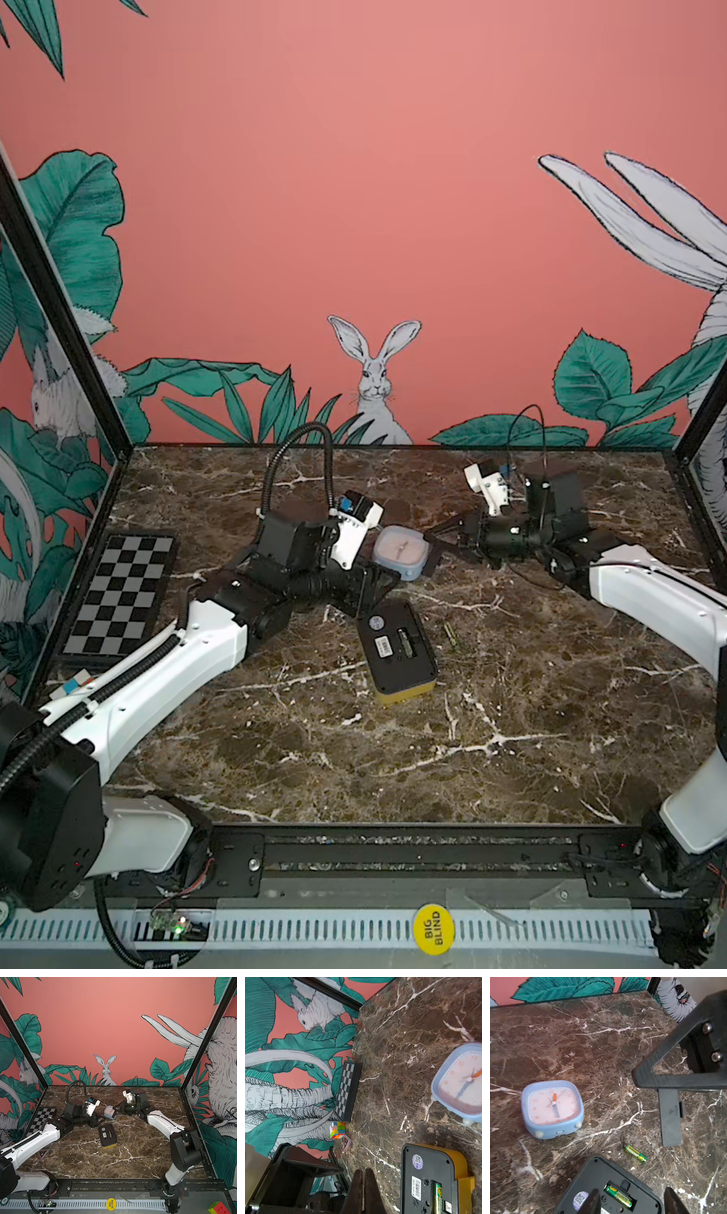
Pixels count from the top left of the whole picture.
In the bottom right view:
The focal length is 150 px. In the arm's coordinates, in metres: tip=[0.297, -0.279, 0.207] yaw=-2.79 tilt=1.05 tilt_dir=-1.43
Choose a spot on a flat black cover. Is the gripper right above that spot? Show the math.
Flat black cover: pixel (671, 1118)
Going straight down, the gripper lands at: (590, 1203)
Offset right in the image ≈ 0.032 m
Offset up in the image ≈ 0.053 m
Image right, in the arm's axes = (cos(yaw), sin(yaw)) = (cos(-2.79), sin(-2.79)) = (-0.939, -0.344)
Image up, in the arm's axes = (-sin(yaw), cos(yaw)) = (0.344, -0.939)
Move = offset right × image right + offset up × image up = 0.032 × (-0.939, -0.344) + 0.053 × (0.344, -0.939) = (-0.012, -0.061) m
Target = tip + move = (0.297, -0.279) + (-0.012, -0.061) = (0.285, -0.340) m
Length of the move = √((-0.012)² + (-0.061)²) = 0.062 m
Lined up (within 0.02 m)? 0.062 ≥ 0.02, so no
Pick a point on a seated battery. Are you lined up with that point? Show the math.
Seated battery: pixel (621, 1195)
Going straight down, the gripper lands at: (590, 1203)
Offset right in the image ≈ 0.042 m
Offset up in the image ≈ 0.011 m
Image right, in the arm's axes = (cos(yaw), sin(yaw)) = (cos(-2.79), sin(-2.79)) = (-0.939, -0.344)
Image up, in the arm's axes = (-sin(yaw), cos(yaw)) = (0.344, -0.939)
Move = offset right × image right + offset up × image up = 0.042 × (-0.939, -0.344) + 0.011 × (0.344, -0.939) = (-0.036, -0.025) m
Target = tip + move = (0.297, -0.279) + (-0.036, -0.025) = (0.261, -0.304) m
Length of the move = √((-0.036)² + (-0.025)²) = 0.044 m
Lined up (within 0.02 m)? 0.044 ≥ 0.02, so no
